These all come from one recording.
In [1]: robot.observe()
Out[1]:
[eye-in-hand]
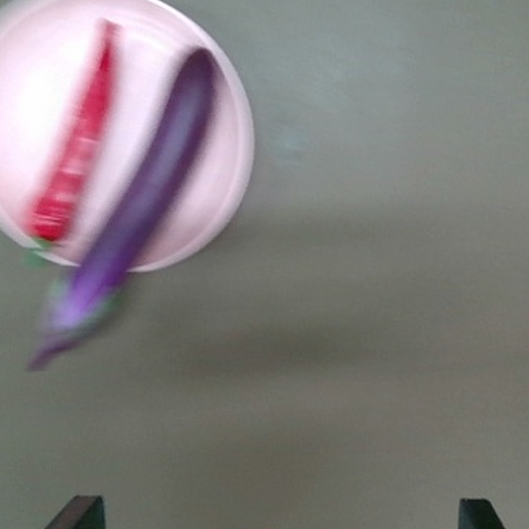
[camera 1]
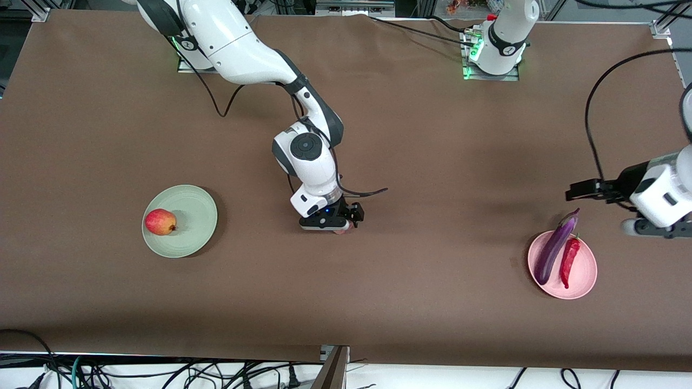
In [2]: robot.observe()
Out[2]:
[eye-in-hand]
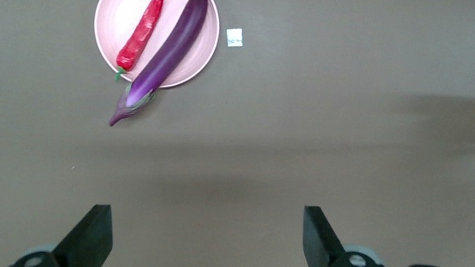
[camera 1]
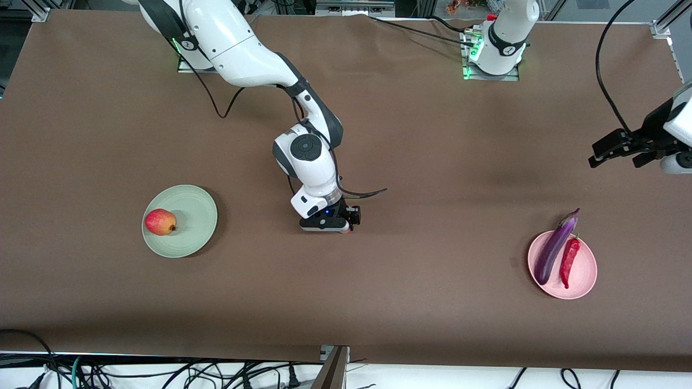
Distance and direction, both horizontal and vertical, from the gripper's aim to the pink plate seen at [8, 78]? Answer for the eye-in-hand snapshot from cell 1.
Left by 0.210 m; up by 0.185 m
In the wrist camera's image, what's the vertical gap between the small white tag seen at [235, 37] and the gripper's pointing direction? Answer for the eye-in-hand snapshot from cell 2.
Up by 0.117 m
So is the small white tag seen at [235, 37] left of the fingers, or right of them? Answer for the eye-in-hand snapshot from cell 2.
Right
